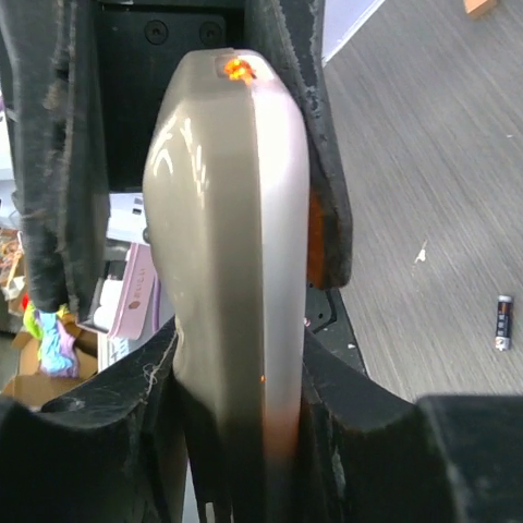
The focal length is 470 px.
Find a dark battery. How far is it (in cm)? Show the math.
Position in the image: (503, 313)
Opposite edges: (502, 350), (505, 296)
Size in pixels = √((505 − 502)² + (350 − 296)²) = 54 px
Real size ≈ 4.3 cm
Depth = focal length × real size ÷ size in pixels = 470 × 4.3 ÷ 54 = 37.4 cm
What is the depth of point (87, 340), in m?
2.583
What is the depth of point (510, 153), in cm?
40.4
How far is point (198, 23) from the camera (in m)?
0.131
